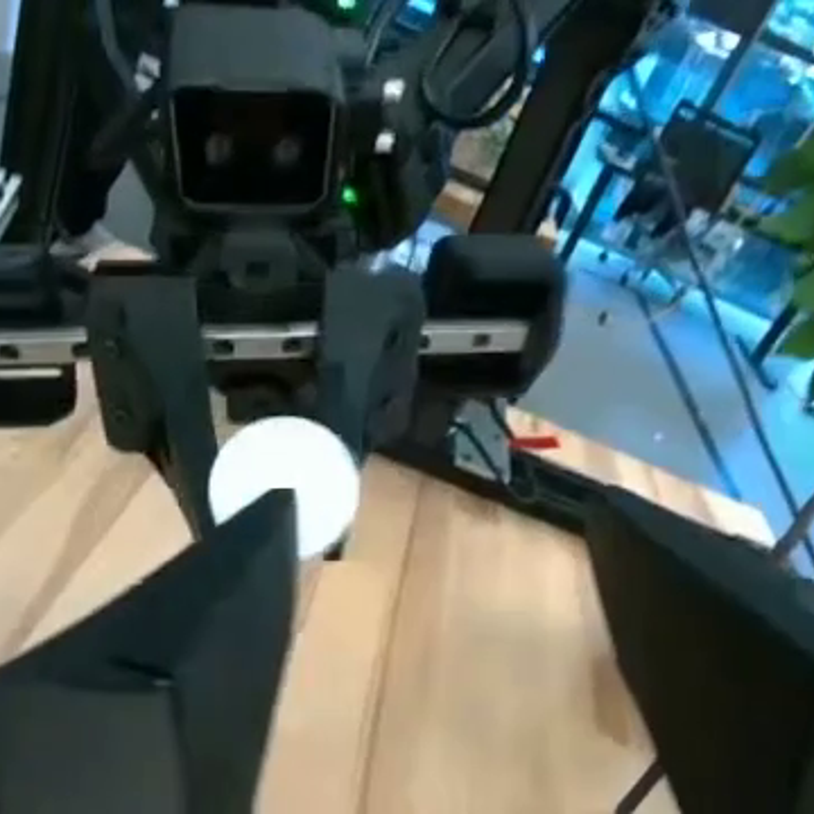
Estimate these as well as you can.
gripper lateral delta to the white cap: Left 3 cm.
